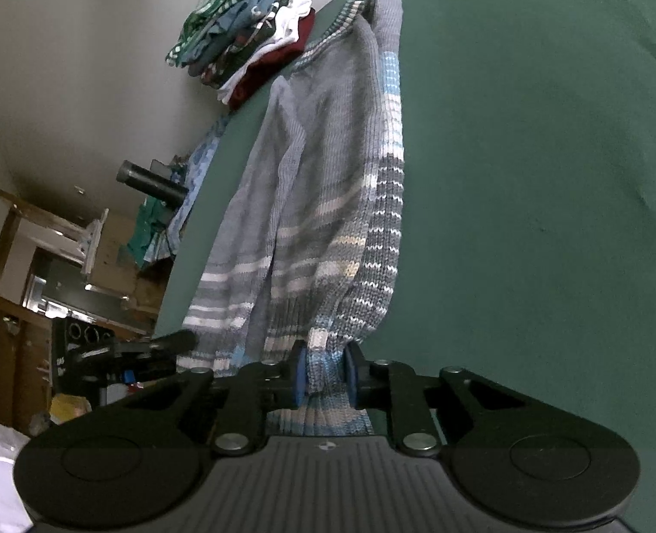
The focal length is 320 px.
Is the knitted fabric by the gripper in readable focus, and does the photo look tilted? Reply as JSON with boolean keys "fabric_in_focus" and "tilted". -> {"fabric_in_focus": true, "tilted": true}
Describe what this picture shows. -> A black two-fingered gripper is at a striped knitted garment lying on a green surface, with a pile of folded cloth and a cluttered room in the background.
Q: distance between the green table seen at (521, 205) and the grey knitted sweater seen at (311, 197) in m? Answer in a sentence. -> The distance from the green table seen at (521, 205) to the grey knitted sweater seen at (311, 197) is 0.15m.
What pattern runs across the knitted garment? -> It has horizontal stripes, with lighter bands across the knit.
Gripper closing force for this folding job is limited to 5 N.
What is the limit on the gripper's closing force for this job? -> The closing force is limited to 5 N.
